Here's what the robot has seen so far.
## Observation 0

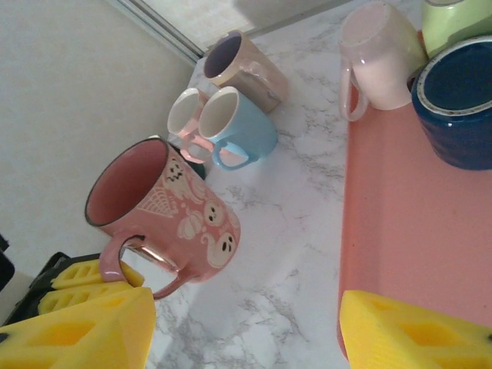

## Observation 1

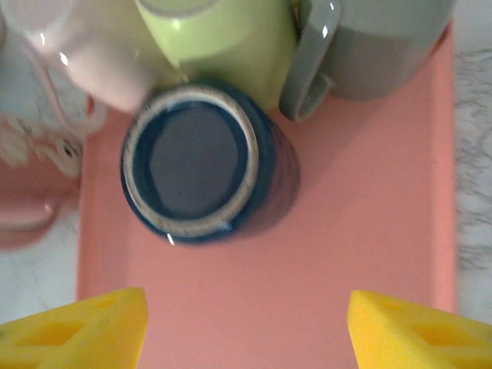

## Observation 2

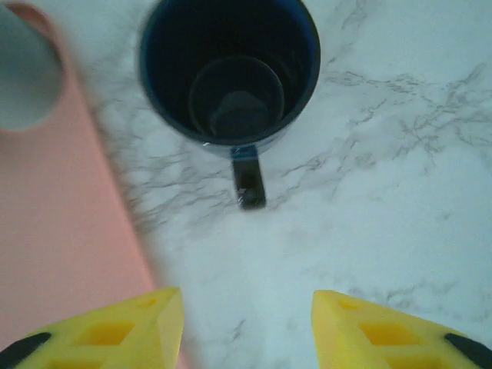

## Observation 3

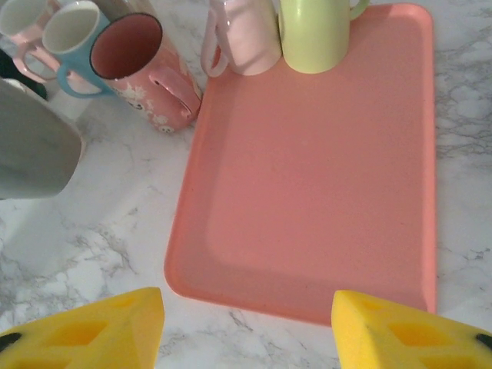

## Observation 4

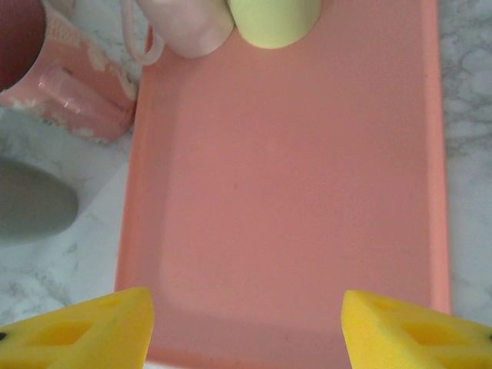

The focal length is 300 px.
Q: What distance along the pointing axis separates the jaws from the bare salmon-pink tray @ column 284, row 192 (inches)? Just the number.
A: 6.5
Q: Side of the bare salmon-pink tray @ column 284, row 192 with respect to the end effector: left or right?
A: right
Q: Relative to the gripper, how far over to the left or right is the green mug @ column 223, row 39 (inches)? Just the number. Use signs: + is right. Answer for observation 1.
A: -0.5
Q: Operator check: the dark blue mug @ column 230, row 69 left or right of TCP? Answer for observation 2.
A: left
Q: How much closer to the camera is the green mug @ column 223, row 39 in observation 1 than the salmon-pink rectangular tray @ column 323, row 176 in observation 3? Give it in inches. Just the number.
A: 7.6
